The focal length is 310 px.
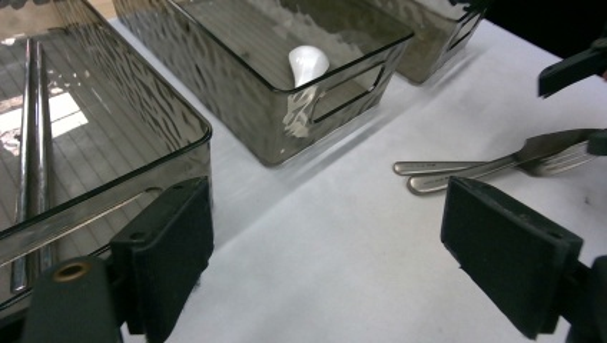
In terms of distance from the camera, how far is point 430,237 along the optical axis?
0.759 feet

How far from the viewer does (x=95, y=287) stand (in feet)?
0.18

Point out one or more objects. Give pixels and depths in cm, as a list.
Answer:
- chopsticks (32,143): 21.5 cm
- white spoon (307,63): 29.9 cm

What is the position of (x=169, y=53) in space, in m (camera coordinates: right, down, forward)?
(-0.117, -0.104, 0.271)

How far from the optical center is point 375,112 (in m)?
0.31

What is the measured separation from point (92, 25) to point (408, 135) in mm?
270

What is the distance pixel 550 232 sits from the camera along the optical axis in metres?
0.07

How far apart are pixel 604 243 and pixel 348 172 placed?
221 millimetres

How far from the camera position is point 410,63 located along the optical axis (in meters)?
0.34

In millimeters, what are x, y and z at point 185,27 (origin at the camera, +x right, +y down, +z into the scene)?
(-87, -106, 227)

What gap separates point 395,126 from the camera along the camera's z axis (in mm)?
299

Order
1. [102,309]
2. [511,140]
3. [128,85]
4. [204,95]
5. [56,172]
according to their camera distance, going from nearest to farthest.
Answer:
[102,309] → [56,172] → [128,85] → [204,95] → [511,140]

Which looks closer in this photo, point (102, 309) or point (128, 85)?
point (102, 309)

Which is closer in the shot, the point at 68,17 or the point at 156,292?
the point at 156,292

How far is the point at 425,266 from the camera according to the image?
0.22 m

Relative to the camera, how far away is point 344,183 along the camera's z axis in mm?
248

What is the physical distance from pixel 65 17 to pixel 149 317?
32.4 cm

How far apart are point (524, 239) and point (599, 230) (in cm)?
28.4
